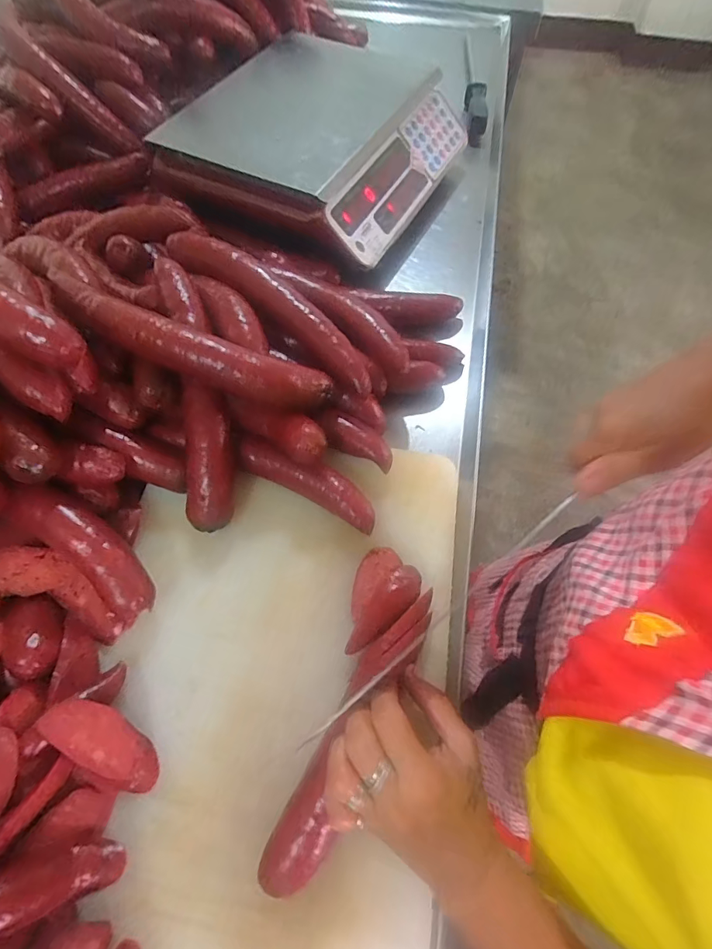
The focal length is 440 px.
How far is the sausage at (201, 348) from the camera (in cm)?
38.7
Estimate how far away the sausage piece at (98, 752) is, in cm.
30.9
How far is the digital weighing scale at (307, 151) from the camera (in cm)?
62.2
